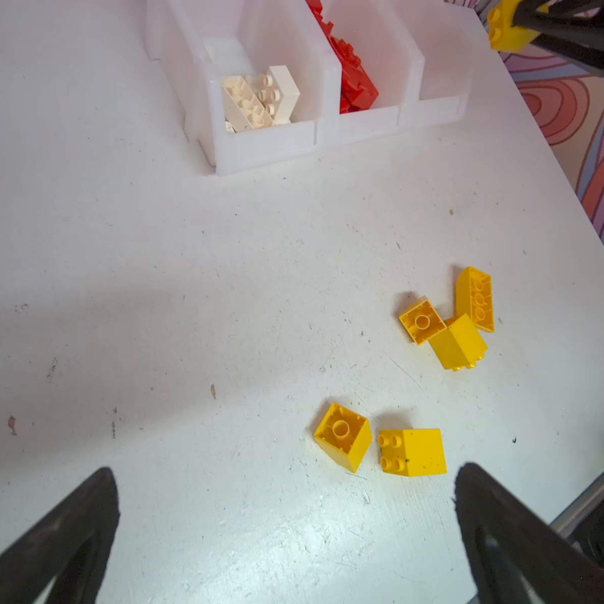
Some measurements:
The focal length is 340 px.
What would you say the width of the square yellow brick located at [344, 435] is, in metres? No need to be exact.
0.04m
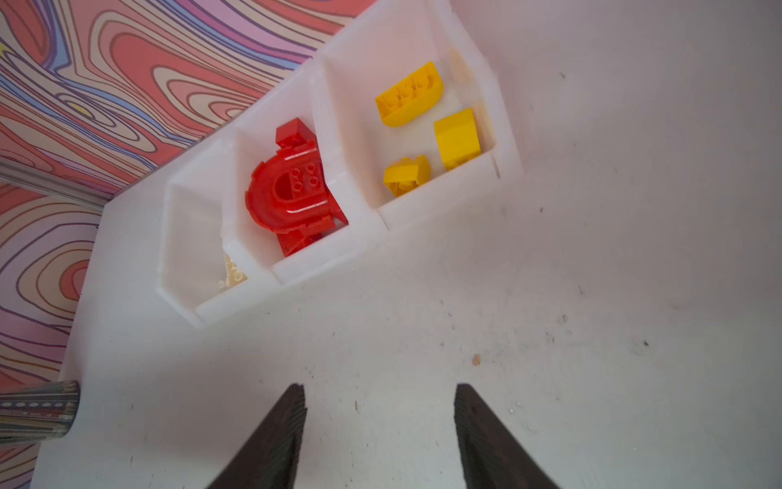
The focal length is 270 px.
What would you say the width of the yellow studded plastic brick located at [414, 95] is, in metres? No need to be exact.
0.04m
